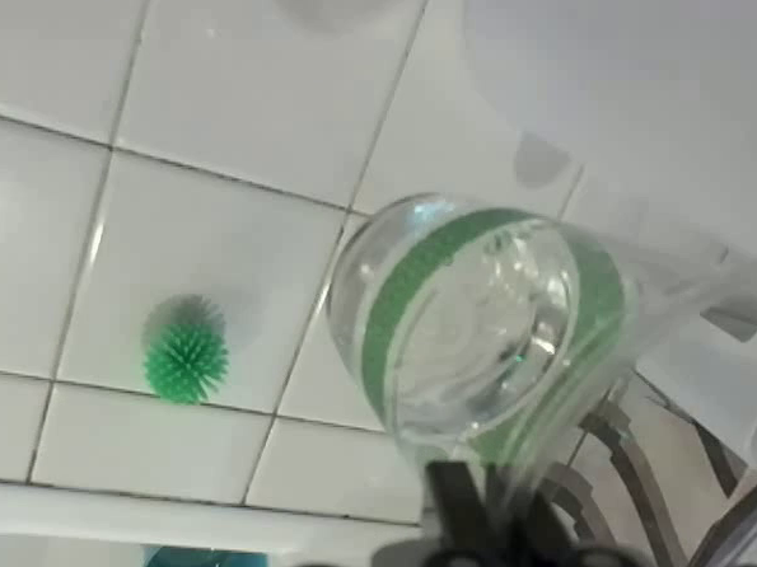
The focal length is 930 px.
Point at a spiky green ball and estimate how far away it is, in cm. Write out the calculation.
Position in the image: (186, 362)
Edges: (145, 363), (227, 363)
Size in pixels = 227 - 145 = 82 px
Actual size ~ 3.6 cm
Distance = focal length * actual size / size in pixels = 930 * 3.6 / 82 = 40.8 cm
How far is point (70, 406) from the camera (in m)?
0.438
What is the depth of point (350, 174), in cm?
42.1
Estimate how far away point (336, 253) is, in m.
0.439
